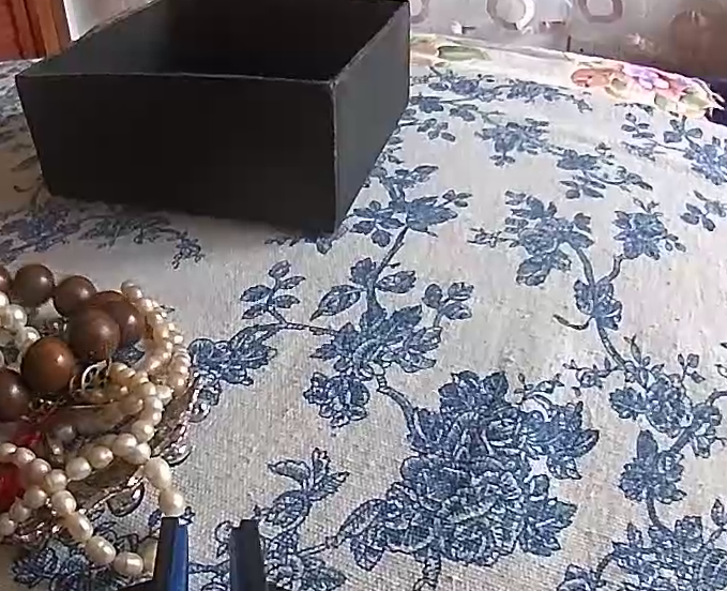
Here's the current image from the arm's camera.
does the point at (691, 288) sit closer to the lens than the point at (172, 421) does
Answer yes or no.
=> no
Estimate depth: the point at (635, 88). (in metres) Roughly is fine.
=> 1.20 metres
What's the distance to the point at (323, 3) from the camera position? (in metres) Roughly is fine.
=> 0.30 metres
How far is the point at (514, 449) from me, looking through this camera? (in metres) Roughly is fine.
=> 0.16 metres
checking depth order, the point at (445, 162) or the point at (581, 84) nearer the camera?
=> the point at (445, 162)
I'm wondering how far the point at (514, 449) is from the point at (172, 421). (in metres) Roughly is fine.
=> 0.09 metres
